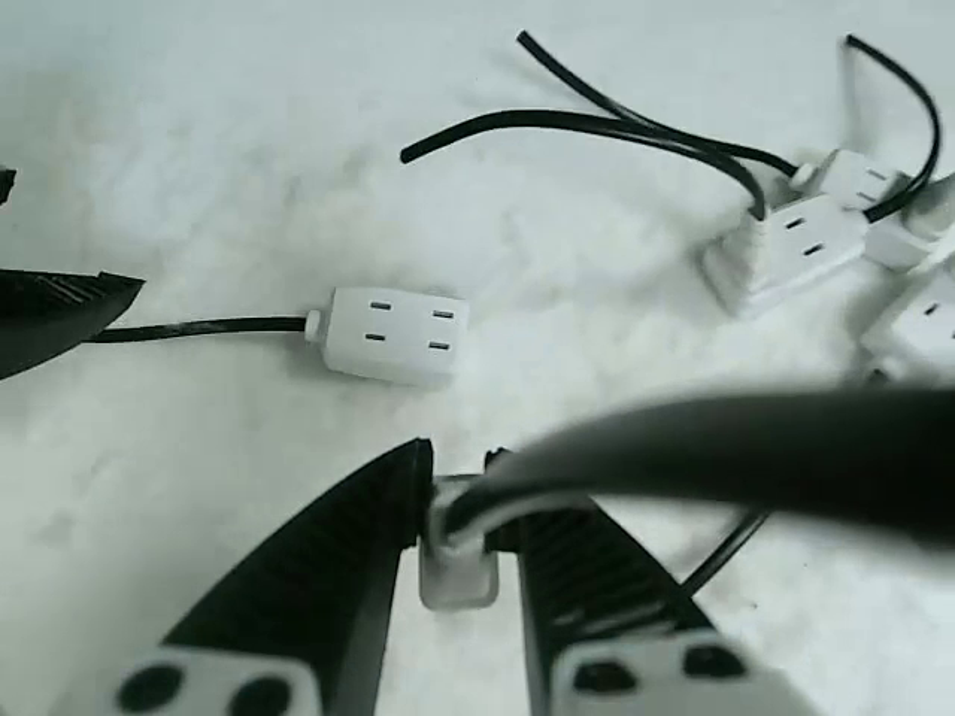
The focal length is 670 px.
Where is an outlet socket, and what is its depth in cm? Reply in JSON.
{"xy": [385, 333], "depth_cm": 23.6}
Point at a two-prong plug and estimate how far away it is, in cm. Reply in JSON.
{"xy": [452, 581], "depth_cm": 12.9}
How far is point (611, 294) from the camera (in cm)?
25.9
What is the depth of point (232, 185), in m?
0.271
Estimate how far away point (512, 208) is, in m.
0.271
